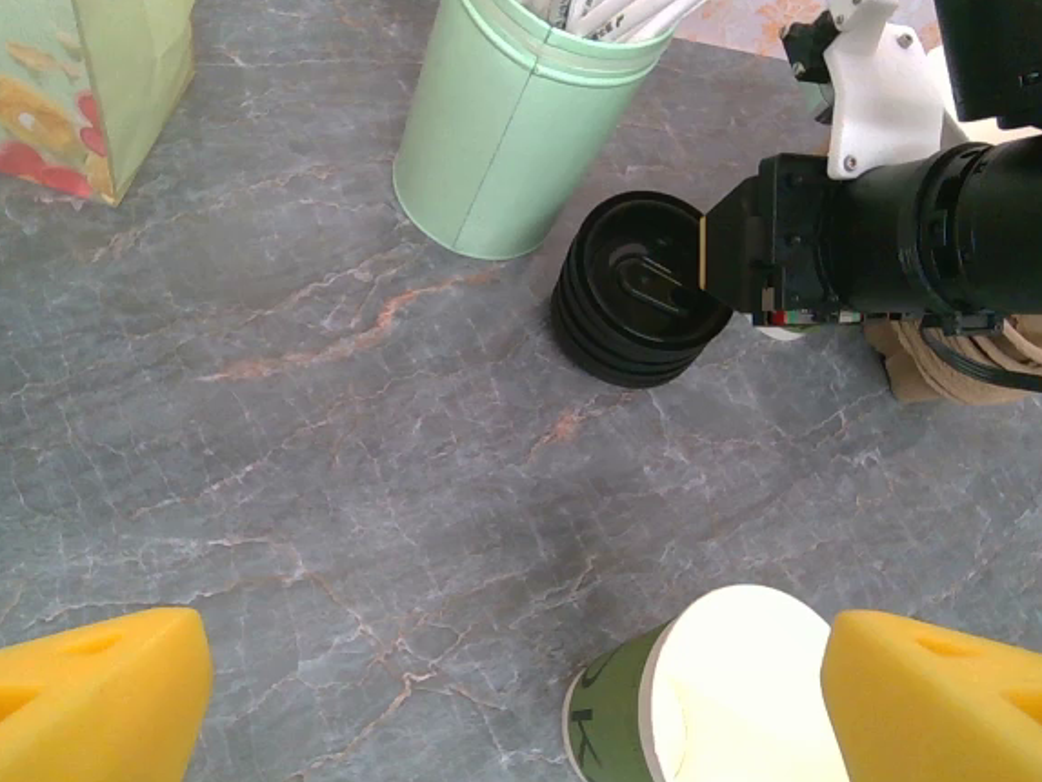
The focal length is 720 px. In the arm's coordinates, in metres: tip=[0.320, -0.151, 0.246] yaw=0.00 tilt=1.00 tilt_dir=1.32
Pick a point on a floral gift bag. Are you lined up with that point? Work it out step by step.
Floral gift bag: pixel (60, 35)
Where the gripper would land if lowered vertically: (312, 724)
Error right in the image ~ -0.137 m
Error up in the image ~ 0.234 m
Image right, in the arm's axes = (cos(yaw), sin(yaw)) = (cos(0.00), sin(0.00)) = (1.000, 0.000)
Image up, in the arm's axes = (-sin(yaw), cos(yaw)) = (0.000, 1.000)
Move = error right * image right + error up * image up = -0.137 * (1.000, 0.000) + 0.234 * (0.000, 1.000) = (-0.137, 0.234) m
Goal = tip + move = (0.320, -0.151) + (-0.137, 0.234) = (0.183, 0.083) m
Length of the move = sqrt((-0.137)**2 + 0.234**2) = 0.271 m
Lined up (within 0.02 m)? 0.271 >= 0.02, so no
